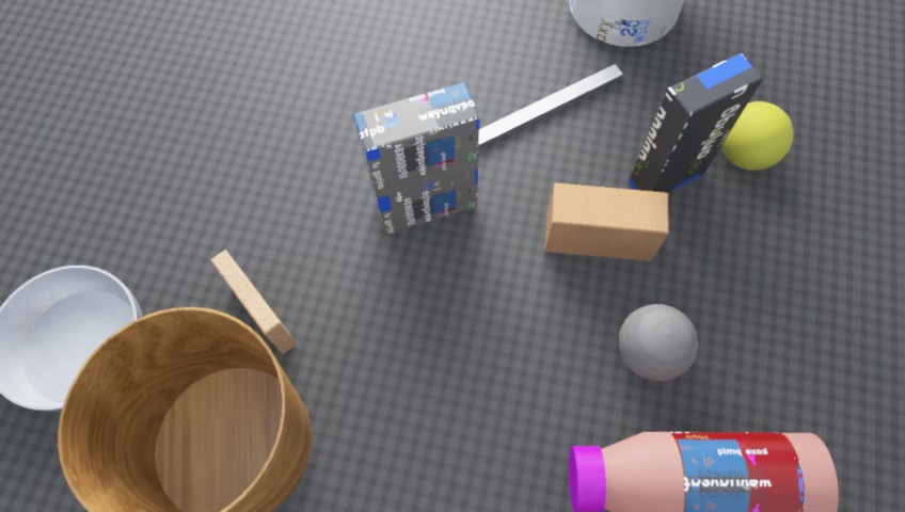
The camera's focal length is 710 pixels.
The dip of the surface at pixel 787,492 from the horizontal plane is 19°.
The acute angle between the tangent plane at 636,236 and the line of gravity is 1°.
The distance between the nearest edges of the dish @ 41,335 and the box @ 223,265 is 4.8 cm.
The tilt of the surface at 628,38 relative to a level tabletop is 90°.
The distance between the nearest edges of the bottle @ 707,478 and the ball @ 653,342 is 2.7 cm.
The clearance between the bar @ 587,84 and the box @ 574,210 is 5.9 cm.
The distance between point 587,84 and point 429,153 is 15.1 cm.
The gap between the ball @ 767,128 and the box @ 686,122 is 1.1 cm.
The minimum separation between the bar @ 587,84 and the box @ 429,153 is 1.0 cm.
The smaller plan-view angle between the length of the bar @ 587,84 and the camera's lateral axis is 29°.
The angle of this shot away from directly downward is 23°.
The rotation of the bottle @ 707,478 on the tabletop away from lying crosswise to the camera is 0°.
